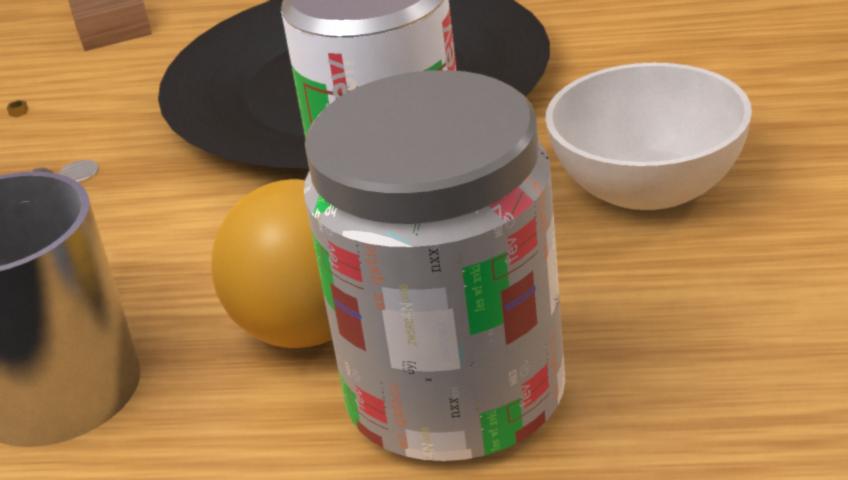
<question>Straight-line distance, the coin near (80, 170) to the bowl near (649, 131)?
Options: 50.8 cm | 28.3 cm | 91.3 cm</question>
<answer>28.3 cm</answer>
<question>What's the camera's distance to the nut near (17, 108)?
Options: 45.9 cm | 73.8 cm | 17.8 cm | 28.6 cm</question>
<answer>73.8 cm</answer>
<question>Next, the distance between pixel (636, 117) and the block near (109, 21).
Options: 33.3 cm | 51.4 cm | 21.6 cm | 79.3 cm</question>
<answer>33.3 cm</answer>
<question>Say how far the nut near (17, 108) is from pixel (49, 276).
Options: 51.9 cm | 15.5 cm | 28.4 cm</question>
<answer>28.4 cm</answer>
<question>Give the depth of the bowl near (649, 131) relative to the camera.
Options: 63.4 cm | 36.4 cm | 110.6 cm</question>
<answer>63.4 cm</answer>
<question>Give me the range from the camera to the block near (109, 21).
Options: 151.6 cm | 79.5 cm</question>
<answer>79.5 cm</answer>
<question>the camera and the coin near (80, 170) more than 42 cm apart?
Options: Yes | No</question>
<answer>Yes</answer>
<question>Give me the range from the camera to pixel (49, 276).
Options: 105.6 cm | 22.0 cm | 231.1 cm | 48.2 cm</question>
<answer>48.2 cm</answer>
